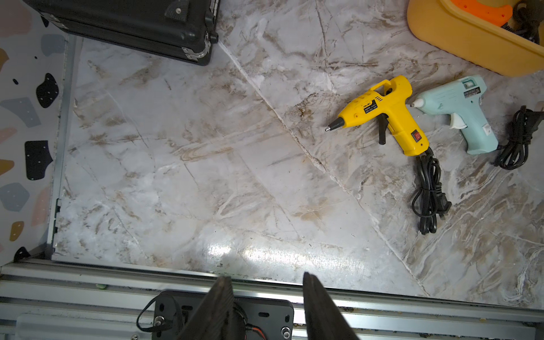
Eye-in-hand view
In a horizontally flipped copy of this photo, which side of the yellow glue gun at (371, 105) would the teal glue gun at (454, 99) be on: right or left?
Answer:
Left.
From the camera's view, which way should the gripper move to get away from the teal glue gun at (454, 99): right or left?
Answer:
Left.
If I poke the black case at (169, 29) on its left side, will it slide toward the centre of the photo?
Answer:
Yes.
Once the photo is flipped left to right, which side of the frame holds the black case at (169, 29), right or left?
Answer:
Right.
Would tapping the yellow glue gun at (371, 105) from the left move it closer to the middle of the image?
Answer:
No.
